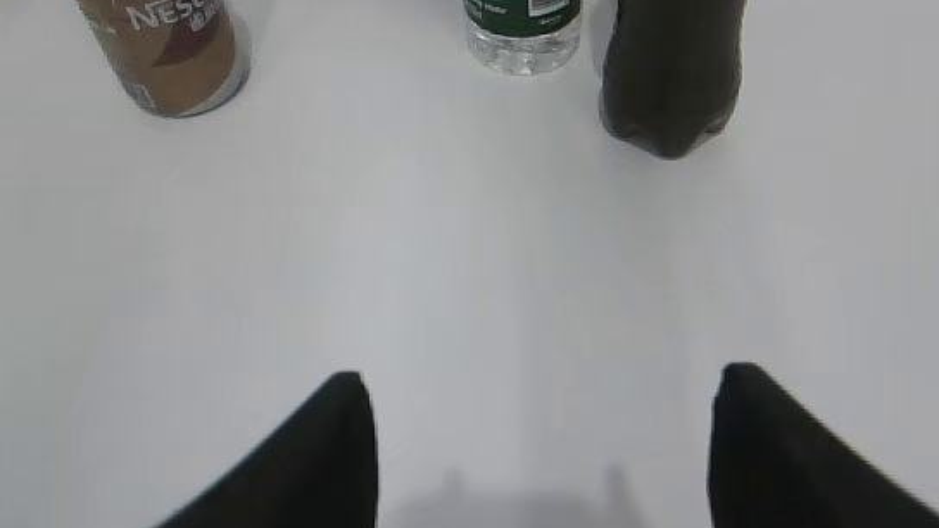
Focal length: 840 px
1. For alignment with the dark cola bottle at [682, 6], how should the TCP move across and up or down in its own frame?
5.3 centimeters right, 3.0 centimeters up.
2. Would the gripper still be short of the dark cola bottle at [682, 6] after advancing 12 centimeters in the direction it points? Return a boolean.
True
